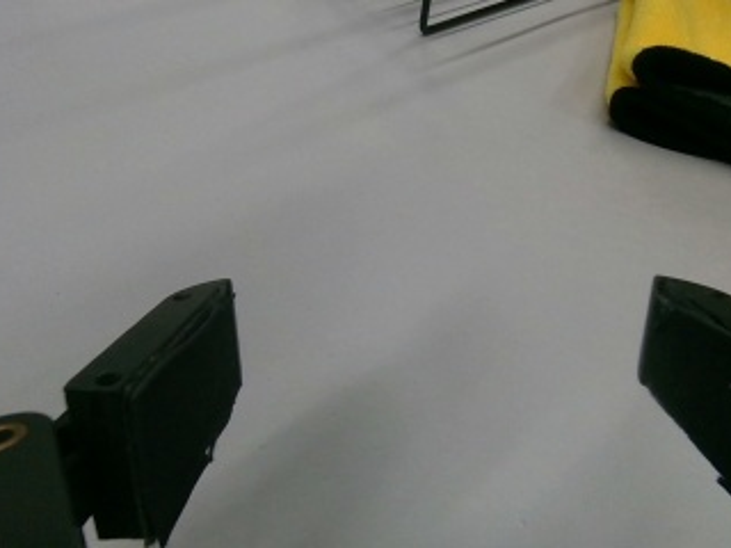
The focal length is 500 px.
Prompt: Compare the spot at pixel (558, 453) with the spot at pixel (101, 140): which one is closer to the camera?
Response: the spot at pixel (558, 453)

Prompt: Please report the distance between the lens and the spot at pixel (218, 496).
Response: approximately 12.9 cm

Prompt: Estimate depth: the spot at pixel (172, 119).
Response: approximately 21.4 cm

